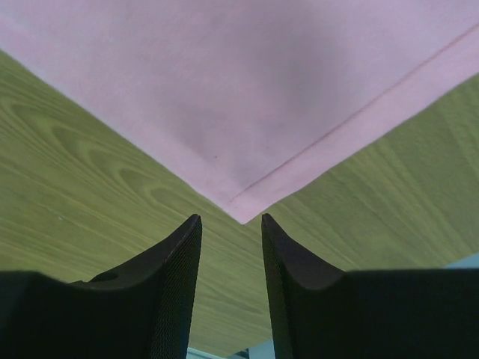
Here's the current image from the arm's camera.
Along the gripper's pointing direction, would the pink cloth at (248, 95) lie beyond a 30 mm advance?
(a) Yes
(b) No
(a) Yes
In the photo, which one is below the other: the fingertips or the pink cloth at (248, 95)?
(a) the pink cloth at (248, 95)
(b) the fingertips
(b) the fingertips
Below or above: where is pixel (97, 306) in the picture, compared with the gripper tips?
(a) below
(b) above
(a) below
